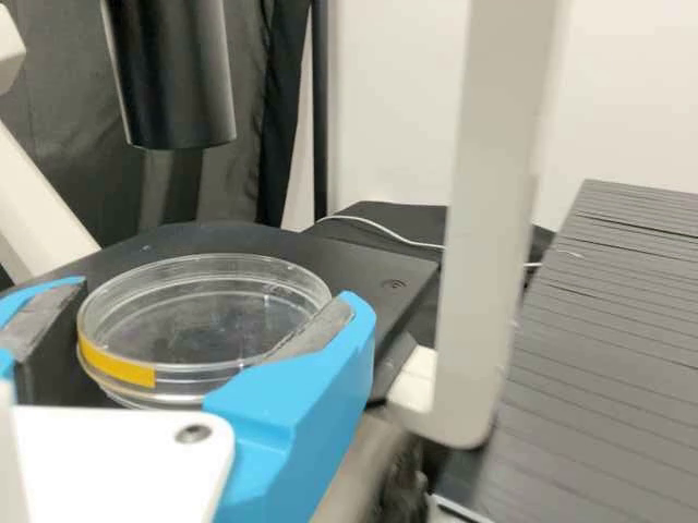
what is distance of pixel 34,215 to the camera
Maybe 27.6 cm.
